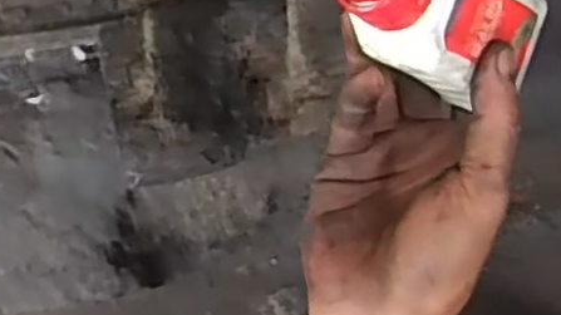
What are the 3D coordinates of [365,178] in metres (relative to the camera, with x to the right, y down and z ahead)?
(0.036, 0.009, 0.356)

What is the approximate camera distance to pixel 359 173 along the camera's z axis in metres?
0.355

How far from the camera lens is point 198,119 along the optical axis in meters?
0.567

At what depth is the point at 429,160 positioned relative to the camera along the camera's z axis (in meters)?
0.361

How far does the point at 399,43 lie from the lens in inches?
11.59

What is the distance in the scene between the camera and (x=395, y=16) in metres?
0.279

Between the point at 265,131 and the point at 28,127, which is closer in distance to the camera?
the point at 265,131

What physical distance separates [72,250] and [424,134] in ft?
1.107

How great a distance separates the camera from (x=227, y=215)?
0.636m

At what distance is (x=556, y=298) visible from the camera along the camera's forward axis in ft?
2.125

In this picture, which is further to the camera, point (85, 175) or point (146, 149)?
point (85, 175)

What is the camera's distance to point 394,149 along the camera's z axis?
0.360 m

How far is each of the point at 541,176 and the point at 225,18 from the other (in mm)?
269

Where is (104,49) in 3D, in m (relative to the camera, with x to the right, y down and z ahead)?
(-0.115, -0.072, 0.580)

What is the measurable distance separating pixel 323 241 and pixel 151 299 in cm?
34.2

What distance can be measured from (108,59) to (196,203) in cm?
12.3

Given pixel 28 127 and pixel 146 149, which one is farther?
pixel 28 127

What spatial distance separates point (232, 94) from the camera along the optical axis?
1.918 ft

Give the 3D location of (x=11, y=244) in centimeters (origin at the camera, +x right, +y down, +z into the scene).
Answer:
(-18.4, 5.9, 62.1)

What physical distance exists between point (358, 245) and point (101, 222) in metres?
0.326

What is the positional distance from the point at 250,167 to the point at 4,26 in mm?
201
